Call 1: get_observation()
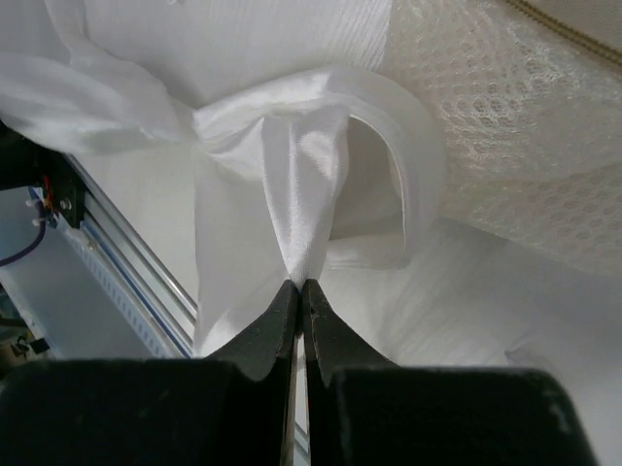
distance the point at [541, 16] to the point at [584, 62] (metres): 0.021
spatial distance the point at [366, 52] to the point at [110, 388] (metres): 0.166
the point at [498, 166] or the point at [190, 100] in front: point at [498, 166]
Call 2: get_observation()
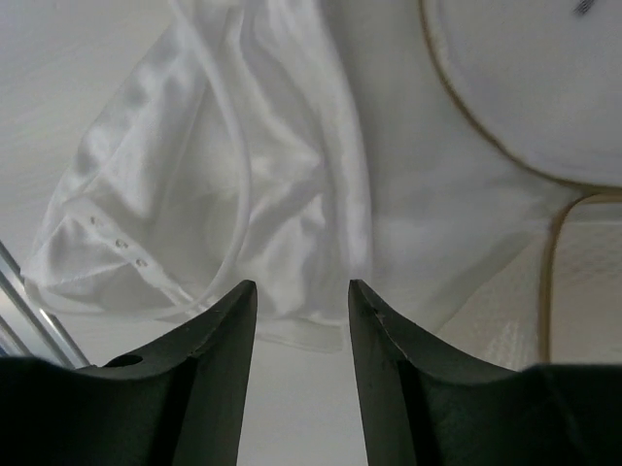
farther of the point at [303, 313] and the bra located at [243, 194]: point at [303, 313]
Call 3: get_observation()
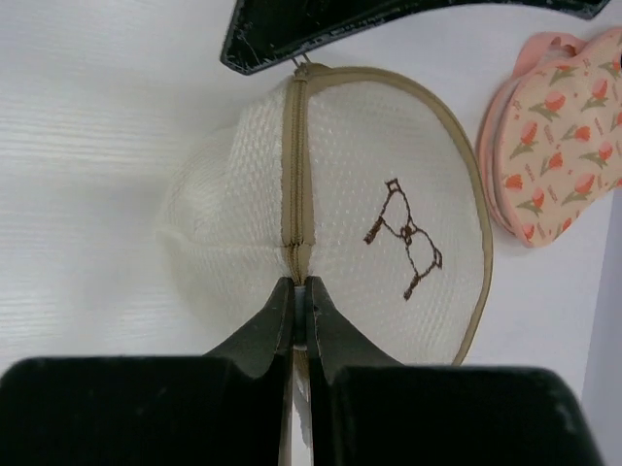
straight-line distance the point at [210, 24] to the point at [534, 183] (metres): 0.341
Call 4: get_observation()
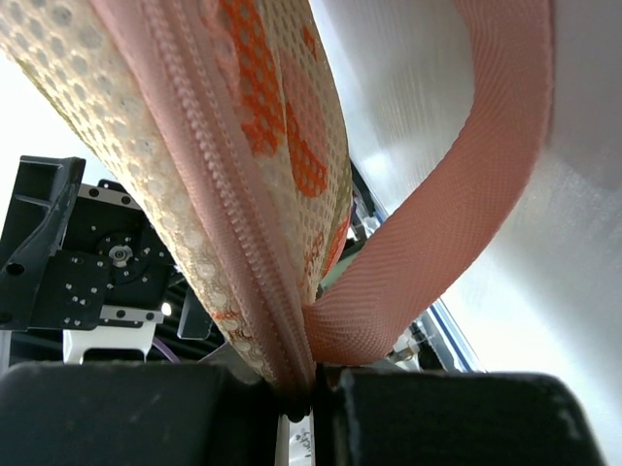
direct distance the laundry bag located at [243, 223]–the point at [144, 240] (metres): 0.235
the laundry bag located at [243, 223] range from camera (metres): 0.068
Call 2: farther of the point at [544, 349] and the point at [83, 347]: point at [83, 347]
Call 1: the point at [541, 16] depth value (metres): 0.121
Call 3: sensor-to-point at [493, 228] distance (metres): 0.413
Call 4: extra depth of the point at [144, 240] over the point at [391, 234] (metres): 0.187
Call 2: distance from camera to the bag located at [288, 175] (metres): 0.166
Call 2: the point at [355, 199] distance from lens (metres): 0.177
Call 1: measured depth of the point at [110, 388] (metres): 0.033
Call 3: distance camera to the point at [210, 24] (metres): 0.267
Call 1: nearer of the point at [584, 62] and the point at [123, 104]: point at [584, 62]
